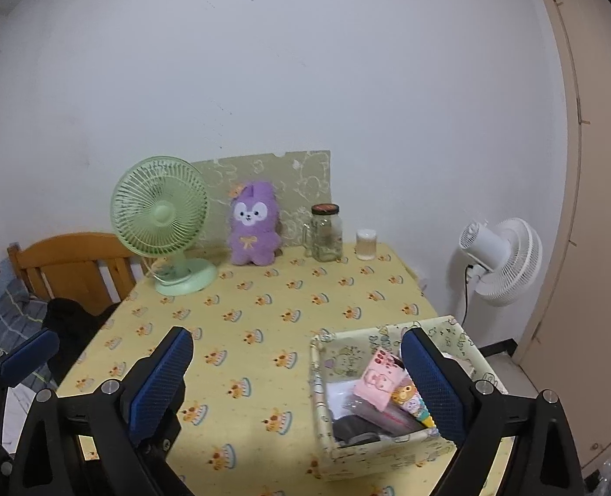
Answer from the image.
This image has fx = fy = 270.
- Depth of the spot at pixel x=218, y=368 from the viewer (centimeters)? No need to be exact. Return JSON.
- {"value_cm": 38}
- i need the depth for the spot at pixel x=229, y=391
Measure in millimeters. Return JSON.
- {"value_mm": 341}
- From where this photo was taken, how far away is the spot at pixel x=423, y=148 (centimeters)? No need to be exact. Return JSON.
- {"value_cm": 72}
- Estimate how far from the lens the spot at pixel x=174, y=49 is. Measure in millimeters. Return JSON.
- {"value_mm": 553}
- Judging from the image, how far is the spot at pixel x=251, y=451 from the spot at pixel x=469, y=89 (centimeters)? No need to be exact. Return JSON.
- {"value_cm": 104}
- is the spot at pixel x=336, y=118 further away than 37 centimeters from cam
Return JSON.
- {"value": true}
